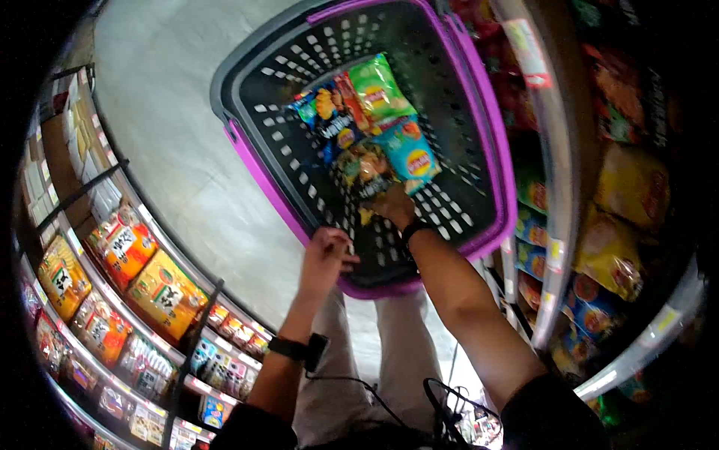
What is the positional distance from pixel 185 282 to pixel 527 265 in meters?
1.435

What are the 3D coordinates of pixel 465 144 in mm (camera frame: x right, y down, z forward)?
(227, -186, 452)

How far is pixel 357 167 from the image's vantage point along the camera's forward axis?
0.648 m

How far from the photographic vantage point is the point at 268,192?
0.369 m

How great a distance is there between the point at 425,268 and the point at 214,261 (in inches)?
43.32

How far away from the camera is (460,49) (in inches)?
10.43

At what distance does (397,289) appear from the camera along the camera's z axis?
524mm

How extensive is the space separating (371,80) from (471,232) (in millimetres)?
503

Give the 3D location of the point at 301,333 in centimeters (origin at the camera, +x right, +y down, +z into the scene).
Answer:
(-9.7, 16.6, 32.8)

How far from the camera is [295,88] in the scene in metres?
0.633

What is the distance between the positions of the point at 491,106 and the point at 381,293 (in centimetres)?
45.1

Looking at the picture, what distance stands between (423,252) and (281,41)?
0.423 m

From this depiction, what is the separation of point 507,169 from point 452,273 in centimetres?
24.0

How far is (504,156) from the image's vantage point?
35.0 cm

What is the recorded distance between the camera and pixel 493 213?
456 mm

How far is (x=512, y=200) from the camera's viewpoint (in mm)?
400

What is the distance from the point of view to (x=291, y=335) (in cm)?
31.9

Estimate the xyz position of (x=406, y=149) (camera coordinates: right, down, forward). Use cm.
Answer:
(12.4, -22.3, 62.5)

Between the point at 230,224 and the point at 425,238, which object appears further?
the point at 230,224
